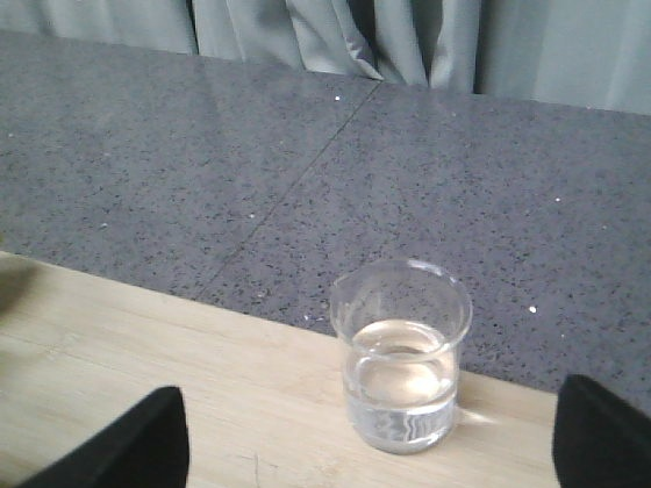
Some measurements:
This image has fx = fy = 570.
Report the wooden board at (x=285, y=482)'s offset above or below the gripper's aim line in the gripper's frame. I need it in inches. Answer in JSON. Count up as positive. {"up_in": -3.1}
Is the wooden board left or right of the gripper, and by how much? I need it in inches. Answer in JSON. Use signs: + is left. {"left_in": 1.3}
How far past the fingertips, in the pointing direction, is the wooden board? I need it in inches. Answer in JSON. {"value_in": 2.8}
